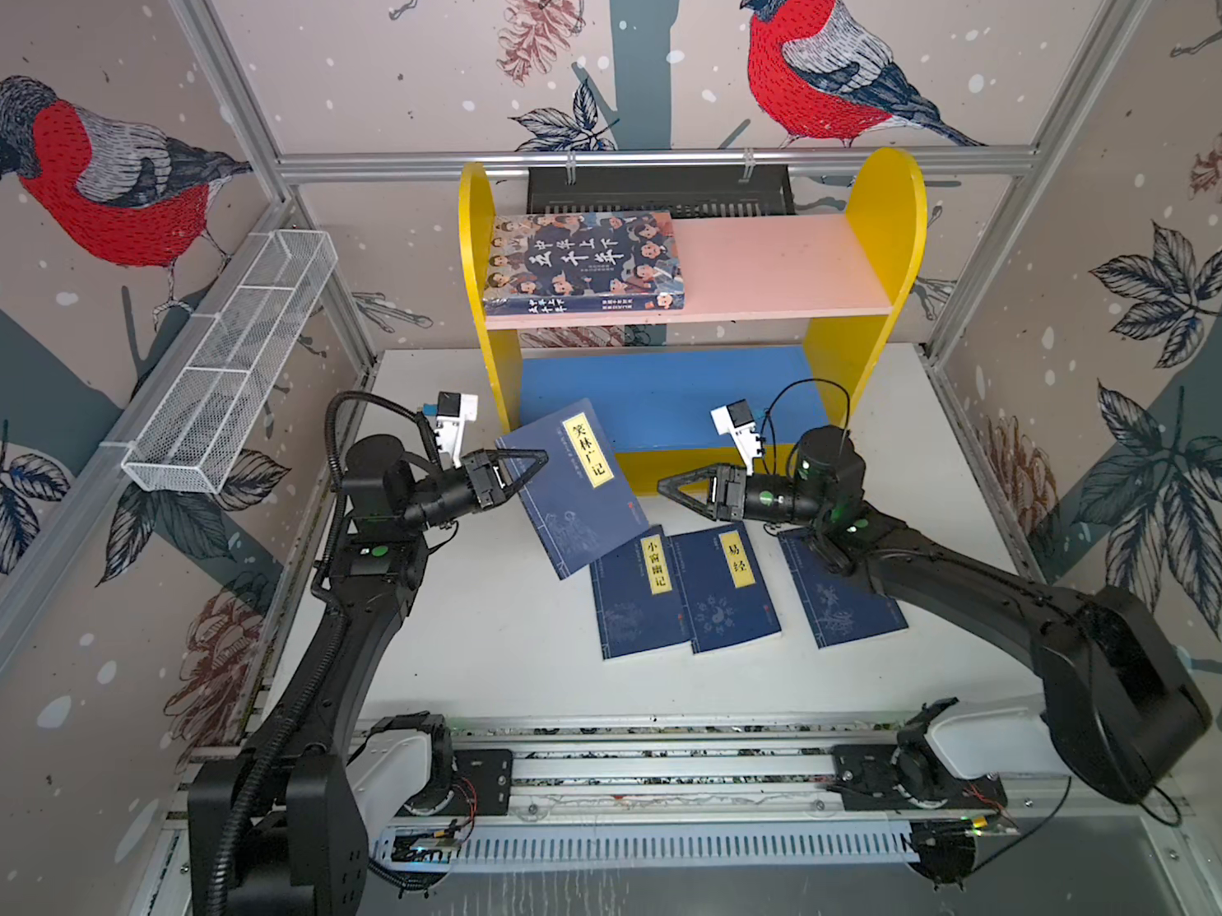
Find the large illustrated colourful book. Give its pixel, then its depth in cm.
(556, 262), 72.9 cm
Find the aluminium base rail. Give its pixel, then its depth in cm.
(634, 774), 76.1 cm
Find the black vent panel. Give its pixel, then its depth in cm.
(744, 194), 95.3 cm
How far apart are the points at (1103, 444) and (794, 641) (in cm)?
50.3
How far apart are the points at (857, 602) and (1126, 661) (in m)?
0.426
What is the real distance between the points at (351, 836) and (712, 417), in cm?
51.8
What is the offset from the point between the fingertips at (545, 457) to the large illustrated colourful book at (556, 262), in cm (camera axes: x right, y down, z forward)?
1.5, -23.7, -0.8
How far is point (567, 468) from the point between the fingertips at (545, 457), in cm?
3.2
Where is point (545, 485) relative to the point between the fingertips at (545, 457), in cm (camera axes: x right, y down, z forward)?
0.2, 3.3, -0.9
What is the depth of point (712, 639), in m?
0.849
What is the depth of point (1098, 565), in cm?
84.0
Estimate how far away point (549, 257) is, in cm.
73.8
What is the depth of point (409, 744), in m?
0.614
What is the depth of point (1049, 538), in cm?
95.0
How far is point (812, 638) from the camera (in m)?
0.860
